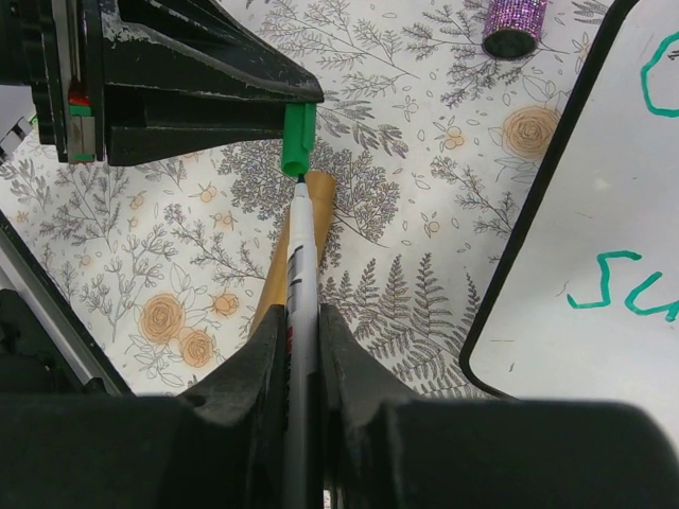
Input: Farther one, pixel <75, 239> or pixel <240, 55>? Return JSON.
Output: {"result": "pixel <75, 239>"}
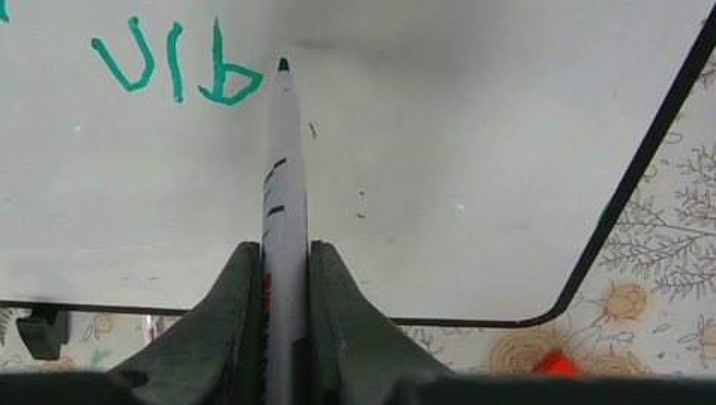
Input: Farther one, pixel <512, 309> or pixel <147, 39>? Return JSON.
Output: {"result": "pixel <512, 309>"}
